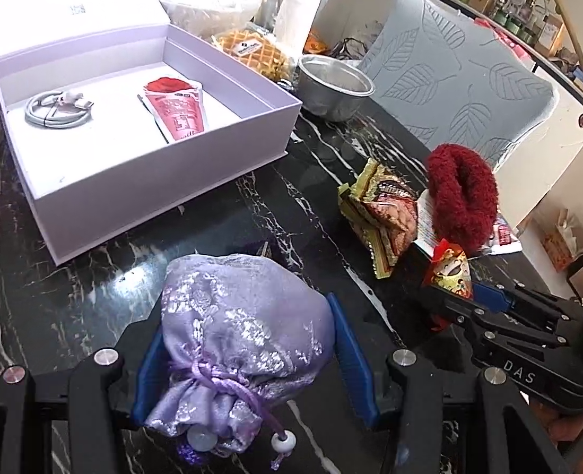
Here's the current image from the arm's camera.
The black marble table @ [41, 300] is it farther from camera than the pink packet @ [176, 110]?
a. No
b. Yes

a

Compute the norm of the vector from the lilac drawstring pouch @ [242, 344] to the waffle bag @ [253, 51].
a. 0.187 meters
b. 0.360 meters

b

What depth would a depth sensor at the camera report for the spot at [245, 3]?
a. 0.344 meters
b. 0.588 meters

a

